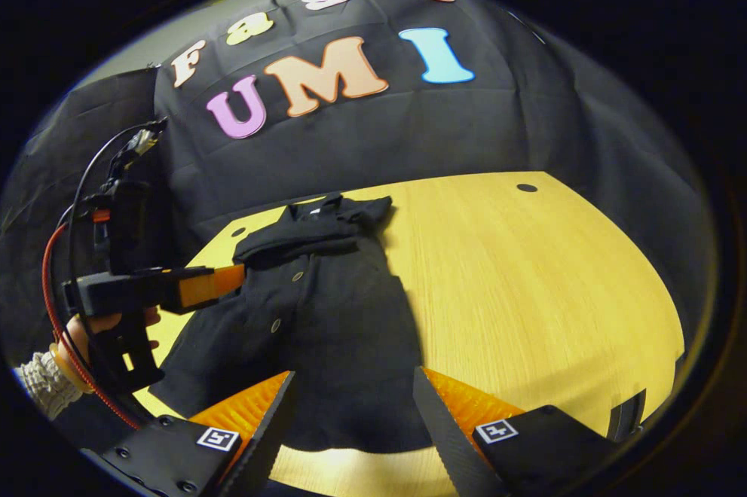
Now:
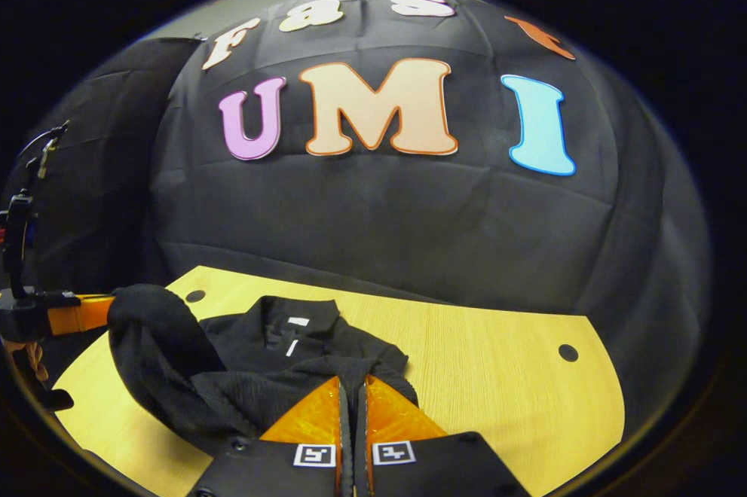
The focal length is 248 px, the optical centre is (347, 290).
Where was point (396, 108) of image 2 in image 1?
[338, 73]
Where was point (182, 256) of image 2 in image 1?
[213, 228]
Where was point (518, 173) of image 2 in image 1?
[435, 88]
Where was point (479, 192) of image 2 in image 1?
[412, 107]
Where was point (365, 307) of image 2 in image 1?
[361, 193]
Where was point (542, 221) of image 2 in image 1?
[466, 113]
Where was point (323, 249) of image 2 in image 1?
[325, 177]
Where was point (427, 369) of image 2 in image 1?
[410, 205]
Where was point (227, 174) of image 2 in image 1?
[232, 152]
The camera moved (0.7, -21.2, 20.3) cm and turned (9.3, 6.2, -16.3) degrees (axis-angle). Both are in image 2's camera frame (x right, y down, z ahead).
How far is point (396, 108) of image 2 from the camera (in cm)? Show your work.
In image 1: (338, 73)
Lens distortion: too large to triangulate
Depth ≈ 39.0 cm
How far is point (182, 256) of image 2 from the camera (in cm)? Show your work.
In image 1: (213, 228)
Lens distortion: too large to triangulate
Depth ≈ 87.5 cm
